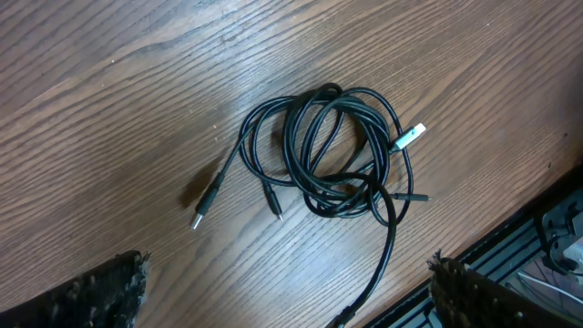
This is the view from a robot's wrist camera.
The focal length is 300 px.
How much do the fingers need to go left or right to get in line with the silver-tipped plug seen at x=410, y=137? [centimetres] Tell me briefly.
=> Roughly 10.2 cm to the right.
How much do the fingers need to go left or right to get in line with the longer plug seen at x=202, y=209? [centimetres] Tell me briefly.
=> Roughly 7.2 cm to the left.
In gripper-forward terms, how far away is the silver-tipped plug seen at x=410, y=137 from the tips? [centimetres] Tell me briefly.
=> The silver-tipped plug seen at x=410, y=137: 16.8 cm.
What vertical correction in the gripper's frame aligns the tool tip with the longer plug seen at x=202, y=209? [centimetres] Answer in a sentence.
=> It's 6.6 cm down.
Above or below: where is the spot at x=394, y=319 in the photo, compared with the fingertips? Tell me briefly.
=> In the photo, the spot at x=394, y=319 is below the fingertips.
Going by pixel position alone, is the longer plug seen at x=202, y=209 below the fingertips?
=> No.
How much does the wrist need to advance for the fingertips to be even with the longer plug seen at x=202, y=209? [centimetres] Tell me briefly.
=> Approx. 12.9 cm.
